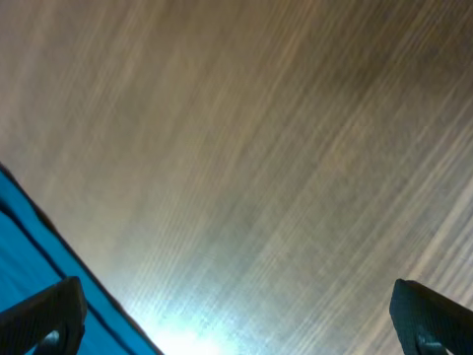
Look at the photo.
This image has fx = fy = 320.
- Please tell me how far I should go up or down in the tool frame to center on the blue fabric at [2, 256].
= down: 10.3 centimetres
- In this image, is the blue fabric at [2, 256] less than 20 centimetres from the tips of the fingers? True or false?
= false
